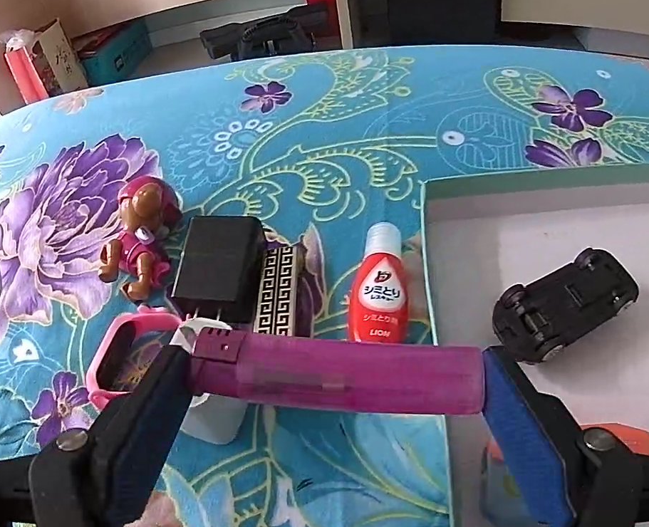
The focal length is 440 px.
Q1. What's the camera's distance to the red bottle near (380, 295) (metres)?
A1. It's 0.199 m away.

Q2. dist the toy pup near (141, 246) to the patterned lighter near (276, 292) (metres)?
A2. I'd say 0.088 m.

Q3. How far is the black toy car near (565, 303) from where the picture was taken (metres)?
A3. It's 0.167 m away.

Q4. Looking at this photo, what's the depth of the white plug near (216, 416) (metres)?
A4. I'd estimate 0.168 m.

Q5. How far does the camera sit from the purple lighter near (333, 370) (metres)?
A5. 0.112 m.

